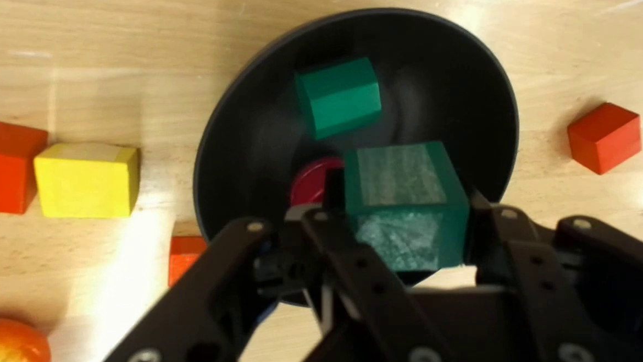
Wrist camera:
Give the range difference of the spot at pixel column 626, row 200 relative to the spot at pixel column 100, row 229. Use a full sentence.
The distance from the camera to the spot at pixel column 626, row 200 exceeds that to the spot at pixel column 100, row 229 by 0.123m.
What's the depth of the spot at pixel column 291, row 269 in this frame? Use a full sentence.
From the lens, the spot at pixel column 291, row 269 is about 0.117m away.
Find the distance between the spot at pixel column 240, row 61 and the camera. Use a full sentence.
The camera sees the spot at pixel column 240, row 61 at a depth of 0.220m.
